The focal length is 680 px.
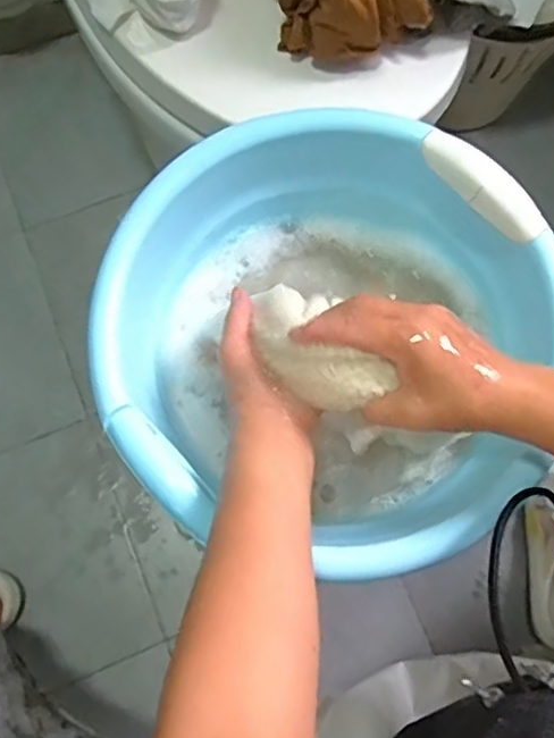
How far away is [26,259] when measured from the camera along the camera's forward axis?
1013mm

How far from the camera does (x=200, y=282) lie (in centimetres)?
59.6

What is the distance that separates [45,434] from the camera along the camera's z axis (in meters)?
0.955

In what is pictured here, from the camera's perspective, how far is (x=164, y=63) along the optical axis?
56.0 centimetres

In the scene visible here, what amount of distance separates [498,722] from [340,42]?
478 millimetres

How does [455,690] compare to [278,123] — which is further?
[455,690]

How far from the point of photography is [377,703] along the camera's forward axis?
2.051ft

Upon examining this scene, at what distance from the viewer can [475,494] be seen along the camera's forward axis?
1.529ft

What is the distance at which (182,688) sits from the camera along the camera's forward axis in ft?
1.056

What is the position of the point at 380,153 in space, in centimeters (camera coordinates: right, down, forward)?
(8.5, -17.5, 54.4)

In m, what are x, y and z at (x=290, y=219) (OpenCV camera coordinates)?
(0.012, -0.137, 0.615)

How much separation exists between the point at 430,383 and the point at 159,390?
233mm

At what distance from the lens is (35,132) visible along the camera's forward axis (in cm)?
105.6

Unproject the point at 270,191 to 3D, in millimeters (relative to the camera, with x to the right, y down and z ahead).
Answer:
(-5, -151, 570)

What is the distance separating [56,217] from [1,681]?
641mm

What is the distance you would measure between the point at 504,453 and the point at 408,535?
0.090m

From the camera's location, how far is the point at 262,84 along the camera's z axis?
562 millimetres

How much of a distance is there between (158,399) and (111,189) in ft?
1.844

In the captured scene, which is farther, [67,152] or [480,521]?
[67,152]

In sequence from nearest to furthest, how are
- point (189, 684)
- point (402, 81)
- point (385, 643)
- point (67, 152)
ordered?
point (189, 684)
point (402, 81)
point (385, 643)
point (67, 152)

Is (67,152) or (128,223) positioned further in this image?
(67,152)

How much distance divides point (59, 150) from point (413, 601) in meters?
0.826

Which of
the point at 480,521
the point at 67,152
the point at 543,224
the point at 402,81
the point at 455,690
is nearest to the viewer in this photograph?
the point at 480,521
